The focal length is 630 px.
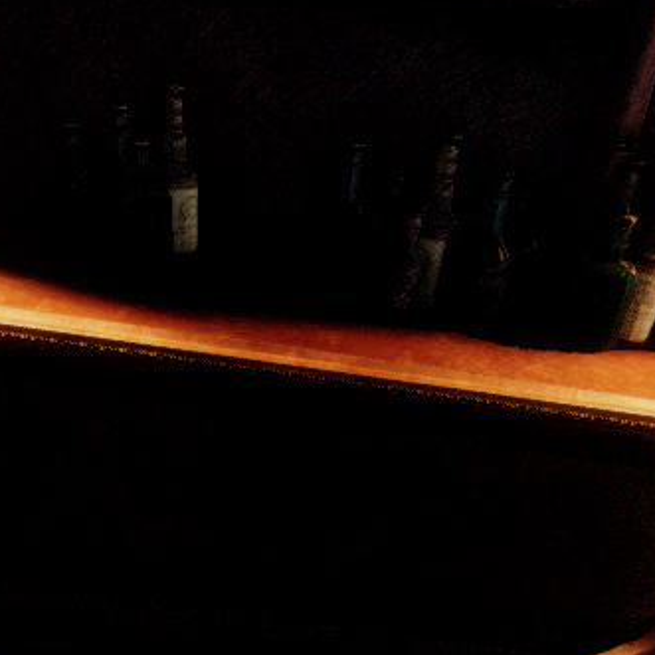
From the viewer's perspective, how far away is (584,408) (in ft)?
4.71

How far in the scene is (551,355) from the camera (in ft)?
5.41

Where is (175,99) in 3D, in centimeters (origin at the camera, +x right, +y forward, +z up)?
(-40, 182, 58)

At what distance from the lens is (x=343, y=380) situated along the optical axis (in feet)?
4.81

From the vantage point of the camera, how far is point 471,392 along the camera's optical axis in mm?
1446

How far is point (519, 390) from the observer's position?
1.45 meters

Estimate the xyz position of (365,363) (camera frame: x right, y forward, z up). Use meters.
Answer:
(0.09, 1.47, -0.10)

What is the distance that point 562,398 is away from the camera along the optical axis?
144 centimetres

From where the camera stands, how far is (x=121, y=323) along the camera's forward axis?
4.99ft

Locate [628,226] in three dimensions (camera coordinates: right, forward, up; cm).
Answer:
(76, 160, 24)

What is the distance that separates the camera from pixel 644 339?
1.73 metres

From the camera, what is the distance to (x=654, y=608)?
1.70m
